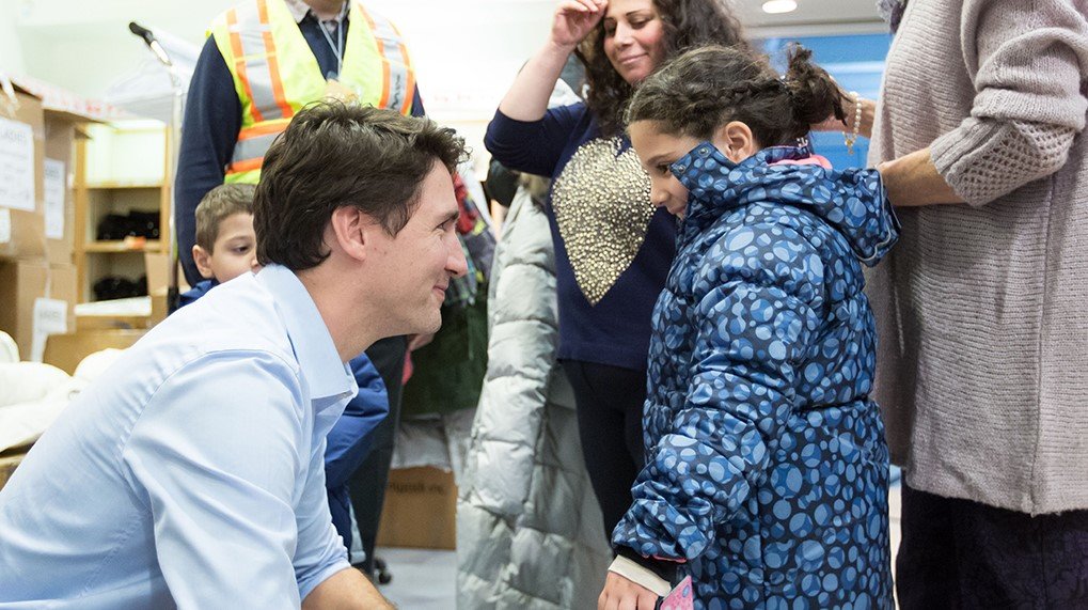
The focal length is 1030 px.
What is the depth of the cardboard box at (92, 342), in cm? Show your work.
Edges: (43, 354), (147, 330)
Physical span ≈ 28.2 cm
Span in pixels = √((147 - 43)² + (354 - 330)²) = 107 px
Depth = focal length · physical span / span in pixels = 1030 · 28.2 / 107 = 271.5 cm
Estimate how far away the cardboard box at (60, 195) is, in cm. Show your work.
Edges: (60, 112), (57, 263)
Physical span ≈ 40.3 cm
Span in pixels = √((60 - 57)² + (263 - 112)²) = 151 px
Depth = focal length · physical span / span in pixels = 1030 · 40.3 / 151 = 274.9 cm
